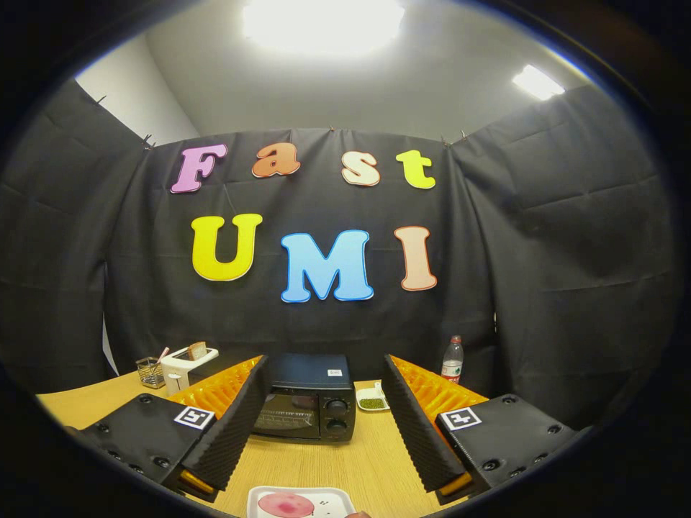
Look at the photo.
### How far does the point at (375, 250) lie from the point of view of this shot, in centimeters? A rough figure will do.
I'd say 89cm.

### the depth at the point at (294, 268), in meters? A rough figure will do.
0.83m from the camera.

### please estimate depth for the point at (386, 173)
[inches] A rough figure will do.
Roughly 39in from the viewpoint.

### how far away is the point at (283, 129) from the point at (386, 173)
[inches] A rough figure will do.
Around 24in.

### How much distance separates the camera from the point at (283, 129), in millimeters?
It's about 1018mm away.

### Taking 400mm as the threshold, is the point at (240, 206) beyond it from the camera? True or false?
True.

